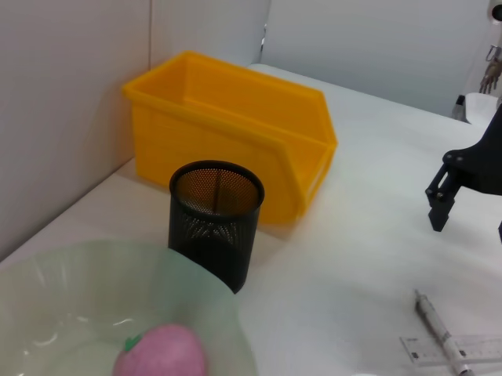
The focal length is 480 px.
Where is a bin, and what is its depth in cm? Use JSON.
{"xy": [234, 124], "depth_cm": 47.6}
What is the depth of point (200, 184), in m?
0.456
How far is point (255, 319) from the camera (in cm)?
43.4
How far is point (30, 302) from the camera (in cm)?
37.7
